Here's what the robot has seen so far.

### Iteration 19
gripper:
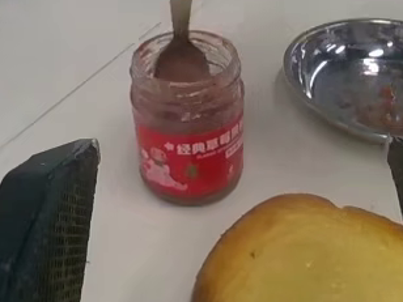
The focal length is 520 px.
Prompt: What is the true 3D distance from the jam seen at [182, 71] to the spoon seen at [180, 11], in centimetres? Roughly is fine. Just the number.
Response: 3


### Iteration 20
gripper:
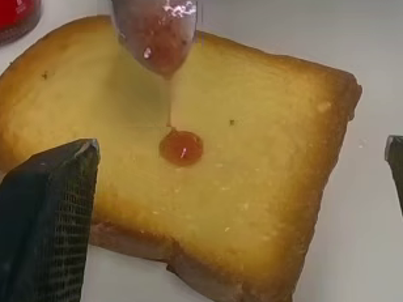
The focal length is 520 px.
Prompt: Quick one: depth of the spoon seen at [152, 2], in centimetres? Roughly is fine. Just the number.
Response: 15

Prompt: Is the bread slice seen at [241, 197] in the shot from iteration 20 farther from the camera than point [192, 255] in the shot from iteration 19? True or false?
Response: false

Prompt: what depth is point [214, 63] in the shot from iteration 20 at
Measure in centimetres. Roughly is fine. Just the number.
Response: 22

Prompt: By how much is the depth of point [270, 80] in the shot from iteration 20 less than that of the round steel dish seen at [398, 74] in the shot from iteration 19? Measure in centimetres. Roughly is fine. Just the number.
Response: 15

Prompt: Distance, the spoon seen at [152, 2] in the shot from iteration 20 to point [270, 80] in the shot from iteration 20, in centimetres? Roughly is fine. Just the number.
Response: 7

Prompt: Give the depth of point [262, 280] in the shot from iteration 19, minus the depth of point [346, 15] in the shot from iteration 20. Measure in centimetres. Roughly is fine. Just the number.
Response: -5

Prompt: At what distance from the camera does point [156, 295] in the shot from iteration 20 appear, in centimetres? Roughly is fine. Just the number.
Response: 17

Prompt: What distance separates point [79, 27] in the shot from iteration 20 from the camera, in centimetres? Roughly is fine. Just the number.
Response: 23

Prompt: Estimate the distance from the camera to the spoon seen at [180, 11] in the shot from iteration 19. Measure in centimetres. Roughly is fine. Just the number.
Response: 24

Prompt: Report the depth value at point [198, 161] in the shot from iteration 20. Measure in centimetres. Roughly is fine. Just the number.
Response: 18

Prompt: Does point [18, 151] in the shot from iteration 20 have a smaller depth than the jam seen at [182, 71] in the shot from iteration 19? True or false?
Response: true

